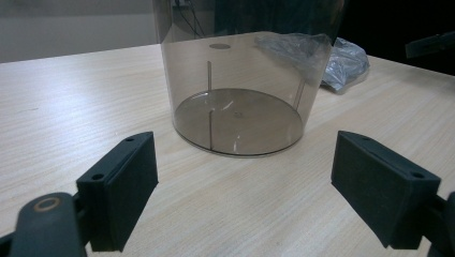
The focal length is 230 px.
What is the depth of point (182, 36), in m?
0.164
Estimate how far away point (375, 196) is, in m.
0.076
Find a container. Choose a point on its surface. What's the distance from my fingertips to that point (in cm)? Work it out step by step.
Where the fingertips would meet: at (247, 144), depth ~ 11.4 cm
Container: at (247, 47), depth ~ 15.5 cm
Forward = object depth - fingertip depth = 15.5 - 11.4 = 4.1 cm
Right of the fingertips ~ 0.4 cm
Down from the fingertips ~ -6.2 cm
Straight-line distance = sqrt(forward**2 + right**2 + down**2) = sqrt(4.1**2 + 0.4**2 + (-6.2)**2) = 7.4 cm
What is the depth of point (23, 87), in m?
0.300
